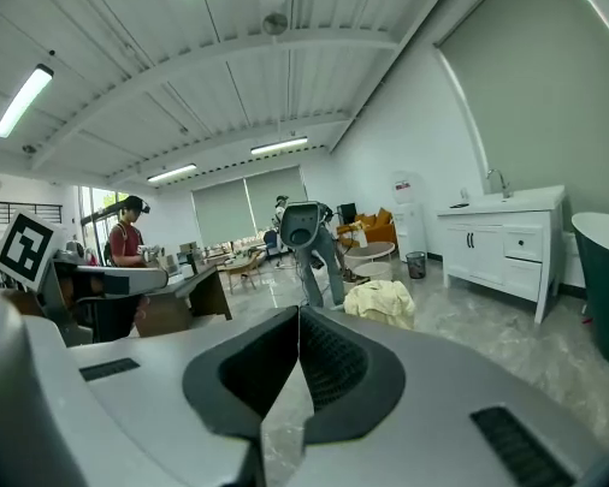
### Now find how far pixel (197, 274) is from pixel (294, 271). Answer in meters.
Approximately 2.18m

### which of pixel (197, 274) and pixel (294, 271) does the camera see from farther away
Pixel (294, 271)

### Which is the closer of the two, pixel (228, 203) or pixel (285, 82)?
Pixel (285, 82)

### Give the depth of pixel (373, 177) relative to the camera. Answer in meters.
Approximately 3.18m

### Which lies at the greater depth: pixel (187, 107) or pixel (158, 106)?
Pixel (187, 107)

